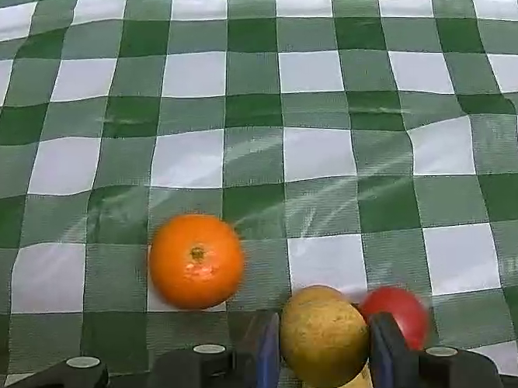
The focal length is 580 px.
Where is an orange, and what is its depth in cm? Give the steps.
Pixel: (194, 250)
Edge pixels: (148, 261), (244, 261)
Apparent size = 244 − 148 = 96 px
True size ≈ 3.7 cm
Depth = focal length × true size ÷ apparent size = 580 × 3.7 ÷ 96 = 22.4 cm
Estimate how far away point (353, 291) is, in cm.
24.2
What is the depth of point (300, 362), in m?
0.135
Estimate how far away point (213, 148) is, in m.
0.268
